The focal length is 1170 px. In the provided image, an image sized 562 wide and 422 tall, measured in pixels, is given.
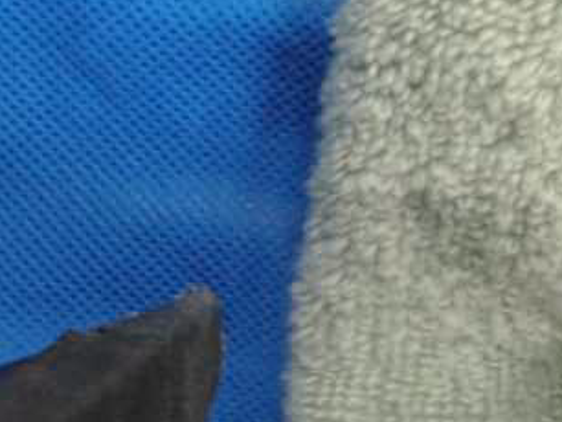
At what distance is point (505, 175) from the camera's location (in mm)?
146

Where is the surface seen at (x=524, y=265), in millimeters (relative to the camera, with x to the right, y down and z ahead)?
(32, 7, 150)

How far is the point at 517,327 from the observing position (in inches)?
6.10

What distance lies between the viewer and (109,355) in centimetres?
13.0

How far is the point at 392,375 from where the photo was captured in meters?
0.157

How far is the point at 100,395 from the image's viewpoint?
4.75 inches

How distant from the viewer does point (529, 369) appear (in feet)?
0.515

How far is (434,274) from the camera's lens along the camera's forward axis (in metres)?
0.153

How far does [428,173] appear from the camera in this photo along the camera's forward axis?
148mm

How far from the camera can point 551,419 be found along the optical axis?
158 mm
